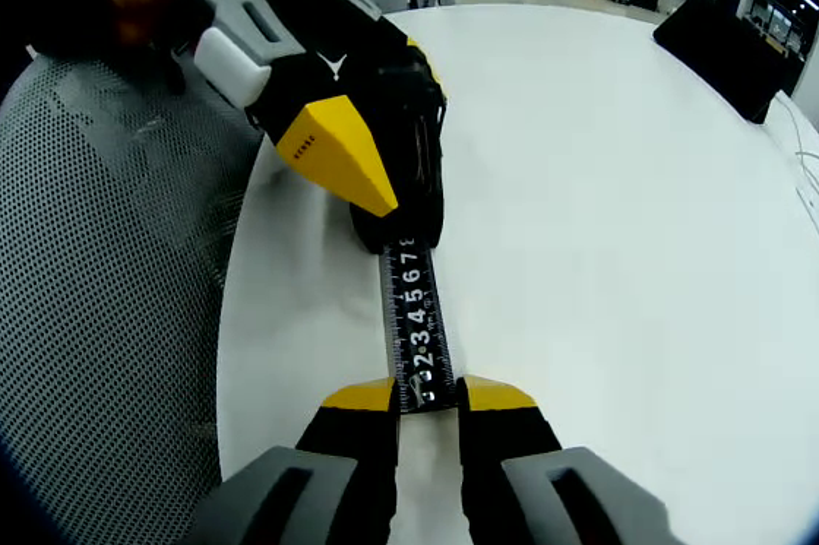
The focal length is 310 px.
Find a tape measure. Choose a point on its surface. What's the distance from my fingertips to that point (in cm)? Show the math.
Where the fingertips would meet: at (429, 375), depth ≈ 12.5 cm
Tape measure: at (419, 355), depth ≈ 12.0 cm
Forward = object depth - fingertip depth = 12.0 - 12.5 = -0.5 cm
Right of the fingertips ≈ -0.4 cm
Down from the fingertips ≈ -1.2 cm
Distance = √(forward² + right² + down²) = √((-0.5)² + (-0.4)² + (-1.2)²) = 1.4 cm
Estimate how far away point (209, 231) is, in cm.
18.6
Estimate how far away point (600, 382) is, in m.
0.116
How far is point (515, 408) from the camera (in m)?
0.081
